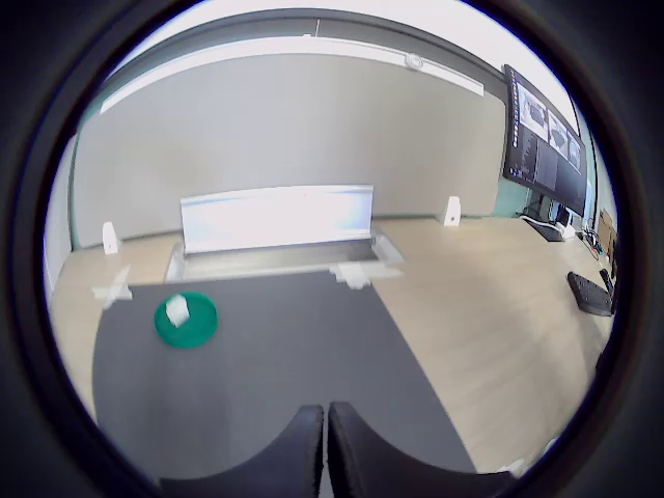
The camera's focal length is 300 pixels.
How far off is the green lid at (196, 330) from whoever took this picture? about 26.8 centimeters
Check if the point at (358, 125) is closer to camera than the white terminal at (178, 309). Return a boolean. false
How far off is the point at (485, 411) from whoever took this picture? about 19.7 centimeters
